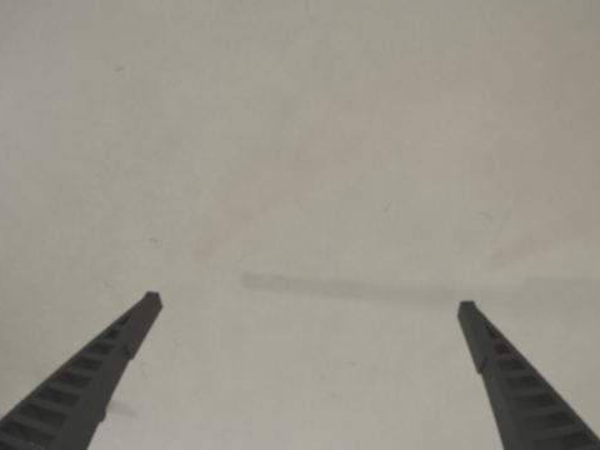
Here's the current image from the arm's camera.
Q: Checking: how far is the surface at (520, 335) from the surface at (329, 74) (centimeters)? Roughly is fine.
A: ~14 centimeters
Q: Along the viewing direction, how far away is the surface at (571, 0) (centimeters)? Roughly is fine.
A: ~9 centimeters
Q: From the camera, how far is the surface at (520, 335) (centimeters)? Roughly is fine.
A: ~15 centimeters
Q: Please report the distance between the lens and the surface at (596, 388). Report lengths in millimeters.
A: ~164 millimeters
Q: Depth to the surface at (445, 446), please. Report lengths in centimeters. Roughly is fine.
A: ~19 centimeters
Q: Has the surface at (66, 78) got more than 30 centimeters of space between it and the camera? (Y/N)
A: N
